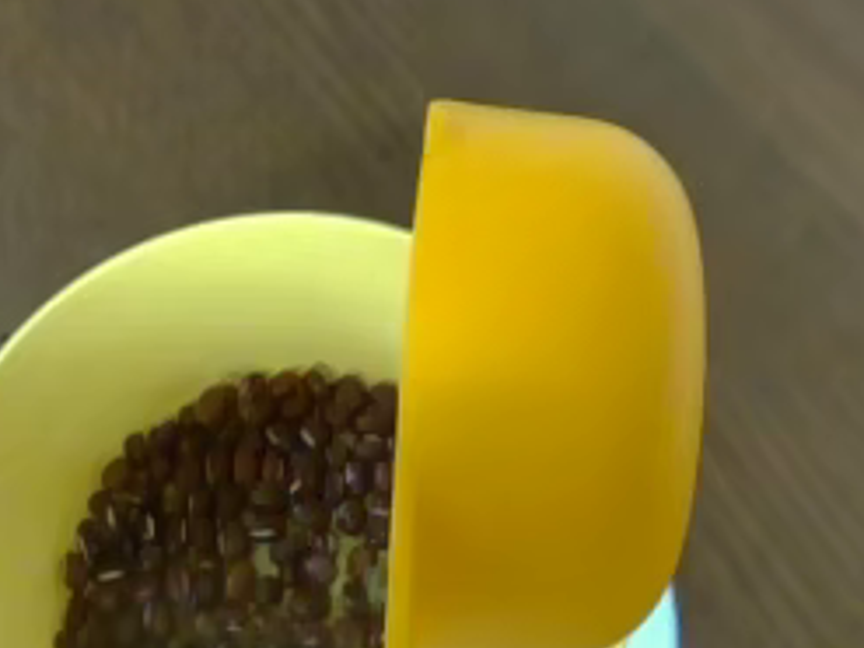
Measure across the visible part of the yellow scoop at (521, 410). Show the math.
Actual size ≈ 2.7 cm
Edges: (399, 404), (699, 421)
Apparent size = sqrt((699 - 399)^2 + (421 - 404)^2) = 300 px
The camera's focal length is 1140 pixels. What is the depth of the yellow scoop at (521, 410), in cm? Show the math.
Distance = focal length * actual size / apparent size = 1140 * 2.7 / 300 = 10.3 cm
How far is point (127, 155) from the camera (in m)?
0.321
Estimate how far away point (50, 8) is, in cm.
34.3
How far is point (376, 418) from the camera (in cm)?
23.7
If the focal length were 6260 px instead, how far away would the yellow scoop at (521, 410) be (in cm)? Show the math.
Distance = focal length * actual size / apparent size = 6260 * 2.7 / 300 = 56.3 cm
